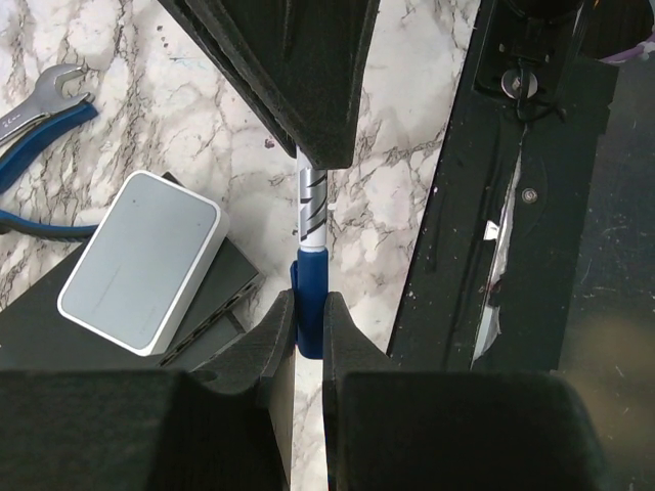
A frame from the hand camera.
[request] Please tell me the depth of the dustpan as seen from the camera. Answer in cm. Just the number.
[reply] not in this picture
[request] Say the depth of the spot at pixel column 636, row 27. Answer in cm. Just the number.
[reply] 34.9
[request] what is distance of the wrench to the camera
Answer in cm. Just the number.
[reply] 34.5
